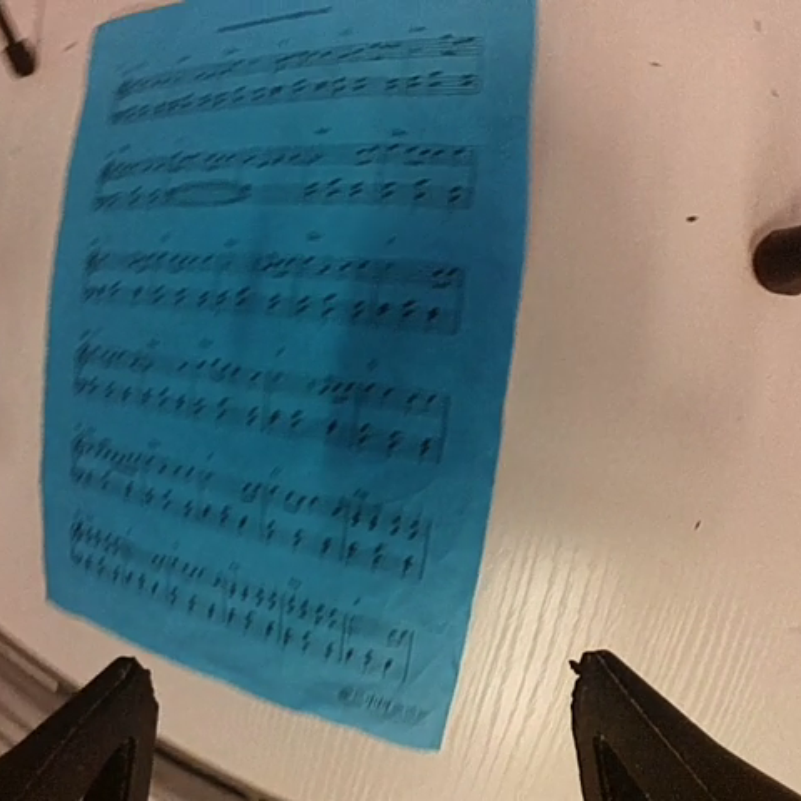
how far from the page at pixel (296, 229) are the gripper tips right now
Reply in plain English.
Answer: Approximately 14.8 cm.
